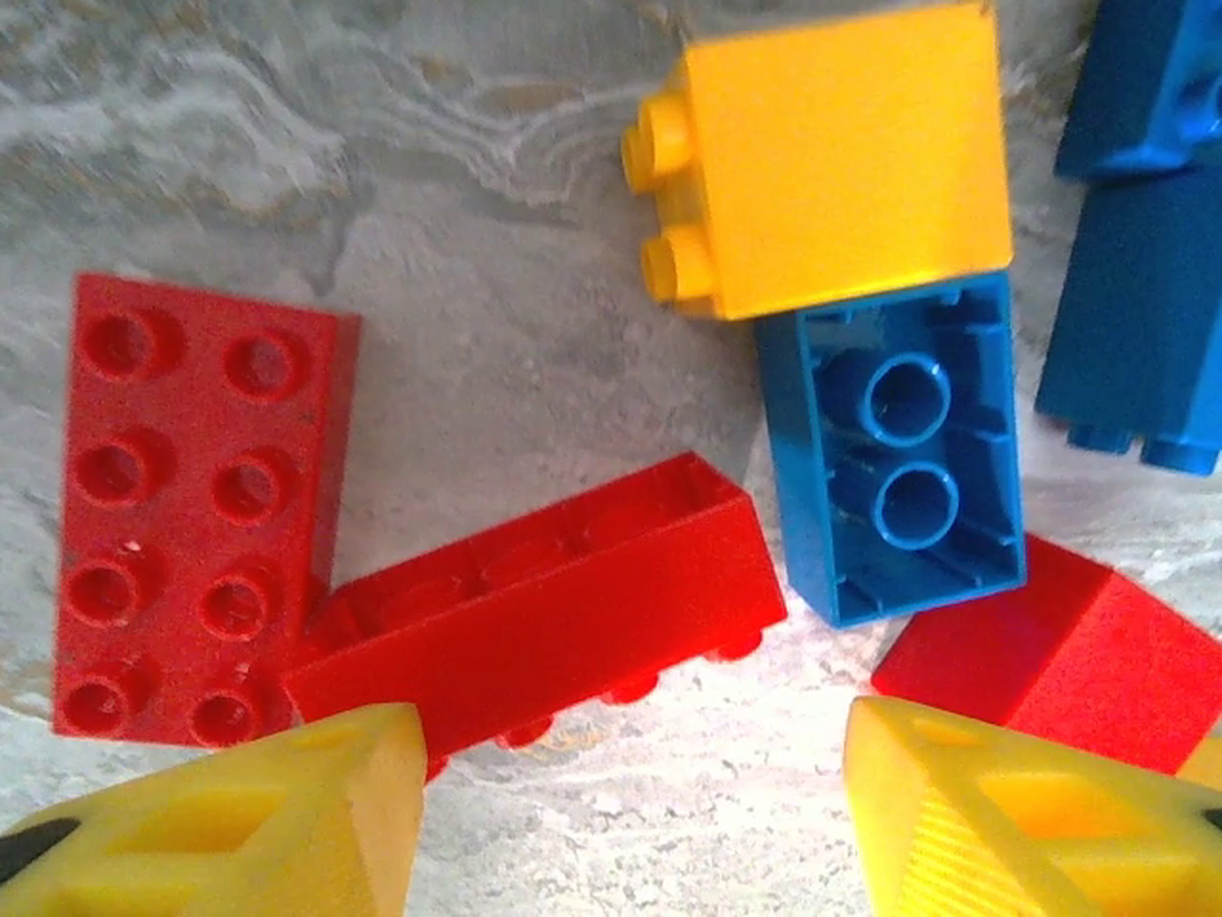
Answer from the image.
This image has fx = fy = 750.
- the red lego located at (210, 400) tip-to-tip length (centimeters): 6.2
